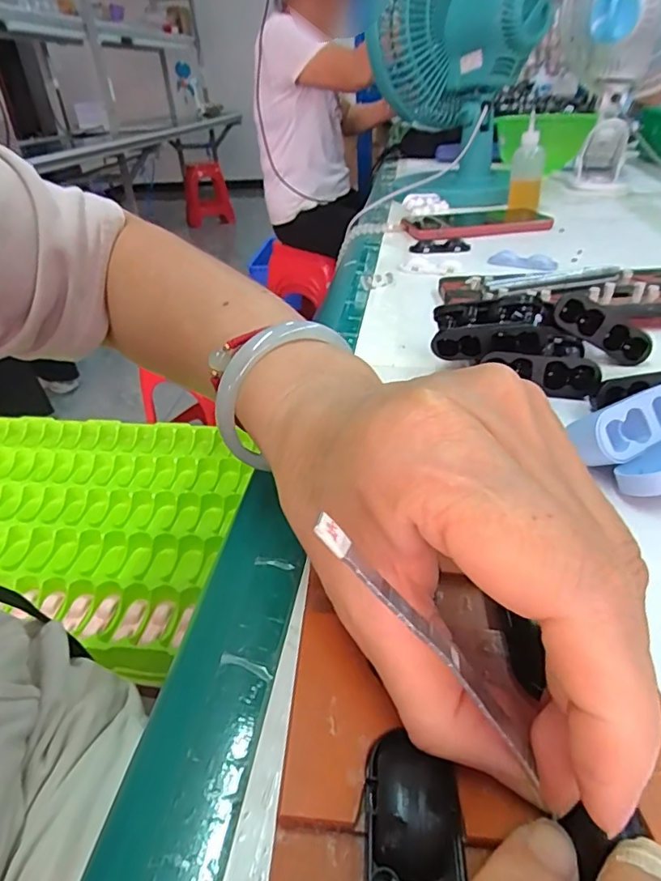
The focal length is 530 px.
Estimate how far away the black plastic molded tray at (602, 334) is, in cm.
31.3
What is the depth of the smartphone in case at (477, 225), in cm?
59.9
